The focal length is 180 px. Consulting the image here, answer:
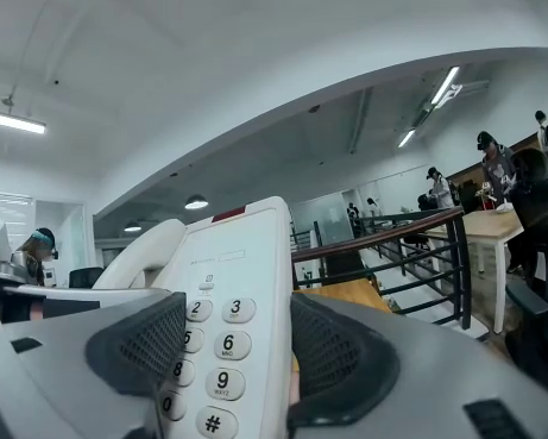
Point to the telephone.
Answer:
(222,363)

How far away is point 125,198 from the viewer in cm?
209.5

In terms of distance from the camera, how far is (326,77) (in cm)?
120.7

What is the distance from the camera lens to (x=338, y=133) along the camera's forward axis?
4677mm

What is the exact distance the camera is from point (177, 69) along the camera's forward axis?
5.476 feet

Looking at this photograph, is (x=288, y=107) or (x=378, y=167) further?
(x=378, y=167)

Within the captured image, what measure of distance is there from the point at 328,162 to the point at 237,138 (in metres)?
5.489

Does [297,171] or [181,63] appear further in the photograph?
[297,171]

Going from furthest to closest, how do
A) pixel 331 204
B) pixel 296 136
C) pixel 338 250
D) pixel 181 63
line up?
pixel 331 204
pixel 296 136
pixel 181 63
pixel 338 250

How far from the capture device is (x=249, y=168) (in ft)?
17.615

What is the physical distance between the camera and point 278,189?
6.810m

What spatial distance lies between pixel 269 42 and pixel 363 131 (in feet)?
14.009

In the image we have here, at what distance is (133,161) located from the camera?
192.0 centimetres

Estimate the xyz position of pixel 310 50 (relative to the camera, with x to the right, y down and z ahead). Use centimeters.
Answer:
(40.2, -149.5, 123.9)

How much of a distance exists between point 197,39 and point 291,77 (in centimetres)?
156.8

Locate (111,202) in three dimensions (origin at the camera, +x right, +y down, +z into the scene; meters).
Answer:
(-2.532, -0.221, 2.101)

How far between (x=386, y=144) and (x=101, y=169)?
8.283 metres

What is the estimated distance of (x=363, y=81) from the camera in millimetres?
1190
